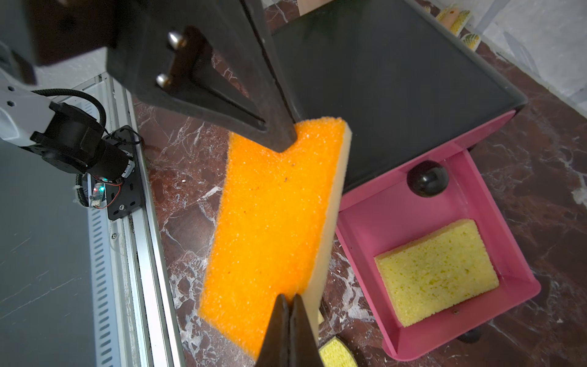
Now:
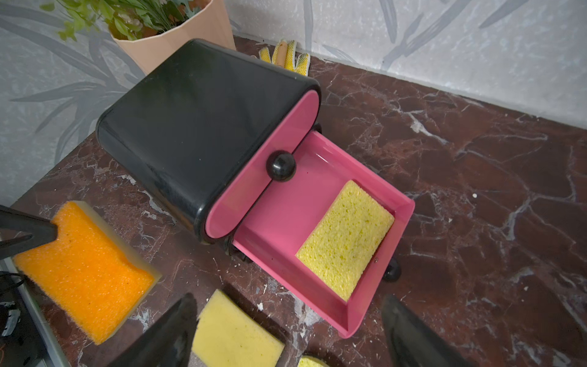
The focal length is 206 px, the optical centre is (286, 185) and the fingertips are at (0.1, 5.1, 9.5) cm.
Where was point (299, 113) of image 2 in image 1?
[480, 131]
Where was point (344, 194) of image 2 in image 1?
[456, 231]
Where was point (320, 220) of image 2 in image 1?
[416, 241]
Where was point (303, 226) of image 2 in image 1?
[395, 237]
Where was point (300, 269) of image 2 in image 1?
[372, 272]
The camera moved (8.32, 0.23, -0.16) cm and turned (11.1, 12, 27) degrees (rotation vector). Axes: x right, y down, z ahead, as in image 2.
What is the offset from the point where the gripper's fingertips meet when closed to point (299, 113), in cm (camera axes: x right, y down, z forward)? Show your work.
In image 1: (480, 131)
Lens distortion: small
Corrected for the turn = (480, 131) rotated by (-11.1, -12, -27) degrees = (377, 118)
Parallax in x = 377 − 299 = 78 px
Pixels from centre = 377 − 286 = 91 px
Depth = (focal length × move right − pixels from centre × move ahead) ÷ parallax = (206 × 8.32 − 91 × (-0.16)) ÷ 78 = (1713.92 − (-14.56)) ÷ 78 = 1728.48 ÷ 78 = 22.2 cm
Right of the camera ≈ 1.3 cm
Down from the camera ≈ -7.1 cm
Offset = (right, down, depth) − fingertips = (1.3, -7.1, 22.2) − (0.1, 5.1, 9.5) = (1.2, -12.2, 12.7) cm
If I closed now, would that point be between the fingertips? no
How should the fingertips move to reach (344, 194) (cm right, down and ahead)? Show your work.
In image 1: (456, 231)
Lens distortion: small
Corrected for the turn = (456, 231) rotated by (-11.1, -12, -27) degrees = (408, 198)
Parallax in x = 408 − 344 = 64 px
Pixels from centre = 408 − 286 = 122 px
Depth = (focal length × move right − pixels from centre × move ahead) ÷ parallax = (206 × 8.32 − 122 × (-0.16)) ÷ 64 = (1713.92 − (-19.52)) ÷ 64 = 1733.44 ÷ 64 = 27.1 cm
Right of the camera = (x − centre x) × depth ÷ focal length = (344 − 286) × 27.1 ÷ 206 = 7.6 cm
Down from the camera = (y − centre y) × depth ÷ focal length = (194 − 185) × 27.1 ÷ 206 = 1.2 cm
Offset = (right, down, depth) − fingertips = (7.6, 1.2, 27.1) − (0.1, 5.1, 9.5) = (7.5, -3.9, 17.6) cm
If I closed now, would that point be between the fingertips? no
